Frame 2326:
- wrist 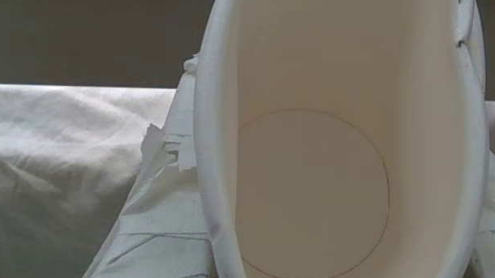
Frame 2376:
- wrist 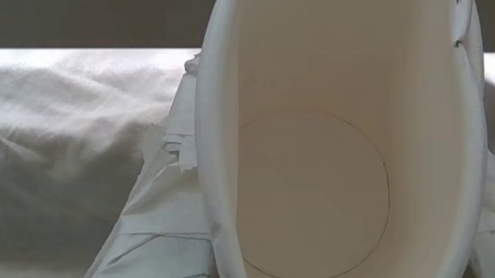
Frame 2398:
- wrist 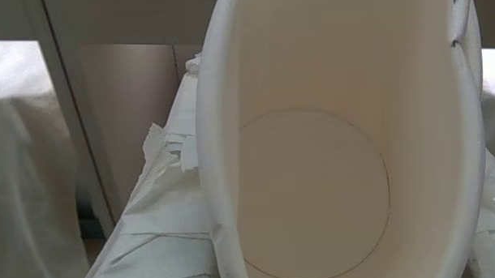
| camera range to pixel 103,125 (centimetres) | 54.8 |
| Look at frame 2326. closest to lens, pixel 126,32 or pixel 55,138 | pixel 126,32 |
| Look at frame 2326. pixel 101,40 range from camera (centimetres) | 37.3 |
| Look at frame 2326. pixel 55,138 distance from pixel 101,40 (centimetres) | 33.1 |
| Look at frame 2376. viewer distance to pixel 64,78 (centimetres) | 73.5 |
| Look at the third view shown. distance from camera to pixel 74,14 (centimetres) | 44.2 |
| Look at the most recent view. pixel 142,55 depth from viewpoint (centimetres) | 68.3 |
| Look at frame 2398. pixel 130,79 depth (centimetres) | 63.7 |
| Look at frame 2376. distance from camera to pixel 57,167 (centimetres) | 70.5 |
